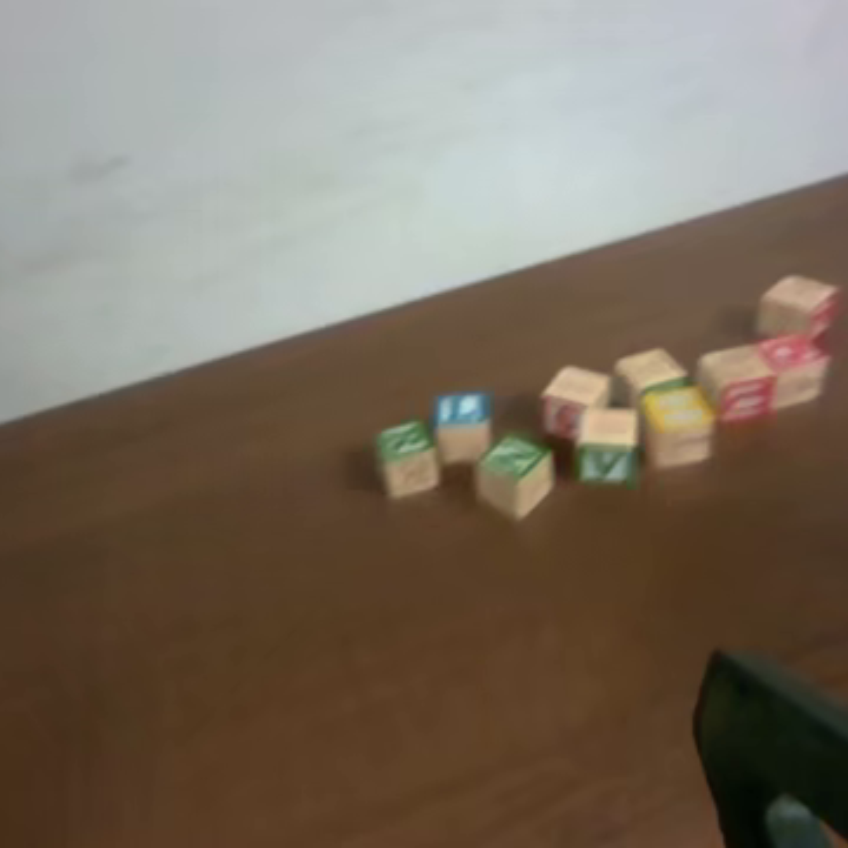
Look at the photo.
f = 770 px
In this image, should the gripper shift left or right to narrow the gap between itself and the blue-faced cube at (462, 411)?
Right
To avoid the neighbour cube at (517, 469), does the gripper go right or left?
Left
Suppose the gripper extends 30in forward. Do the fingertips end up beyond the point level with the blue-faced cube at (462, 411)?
Yes
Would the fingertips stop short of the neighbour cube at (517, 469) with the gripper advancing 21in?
No
